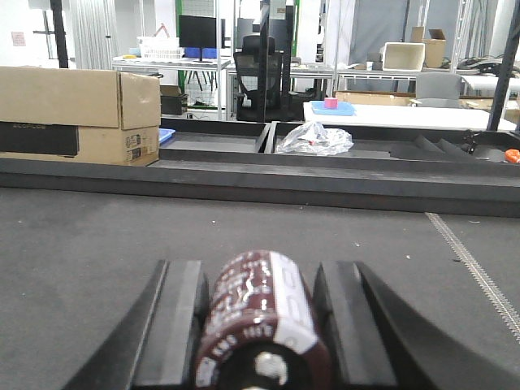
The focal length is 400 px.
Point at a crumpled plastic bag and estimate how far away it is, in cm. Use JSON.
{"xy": [316, 139], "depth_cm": 152.3}
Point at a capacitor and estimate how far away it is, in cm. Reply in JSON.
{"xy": [260, 326], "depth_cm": 8.3}
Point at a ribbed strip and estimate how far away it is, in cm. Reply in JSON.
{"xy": [471, 269], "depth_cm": 70.3}
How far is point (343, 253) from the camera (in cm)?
74.3
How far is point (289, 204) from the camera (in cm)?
93.6
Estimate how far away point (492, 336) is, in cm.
55.4
